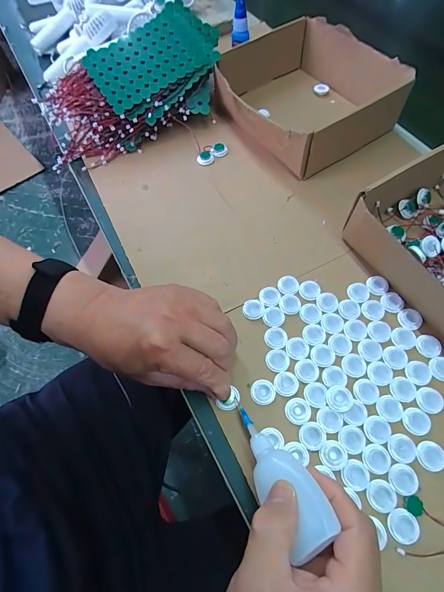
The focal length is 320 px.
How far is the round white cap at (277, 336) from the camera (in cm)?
32.4
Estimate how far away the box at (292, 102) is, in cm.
45.1
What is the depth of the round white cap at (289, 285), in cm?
35.0
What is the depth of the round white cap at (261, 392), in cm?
30.2
